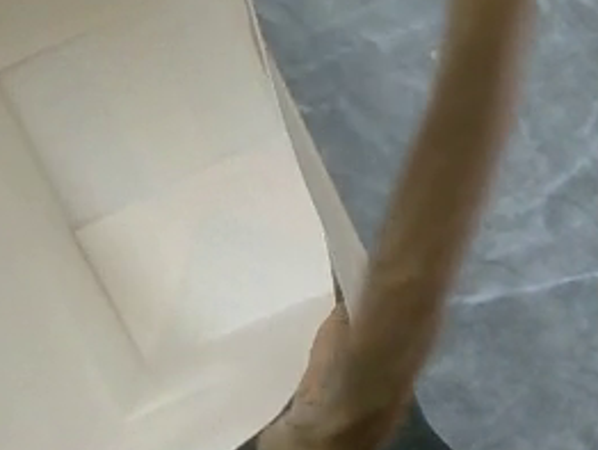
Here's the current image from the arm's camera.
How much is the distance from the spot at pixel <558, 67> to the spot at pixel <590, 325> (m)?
0.148
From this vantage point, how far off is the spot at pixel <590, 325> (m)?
0.497
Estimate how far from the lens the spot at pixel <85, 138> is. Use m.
0.250
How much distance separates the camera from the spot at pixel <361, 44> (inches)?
18.2
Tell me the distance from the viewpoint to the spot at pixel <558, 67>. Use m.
0.501
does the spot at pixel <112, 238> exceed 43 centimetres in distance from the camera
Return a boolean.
False
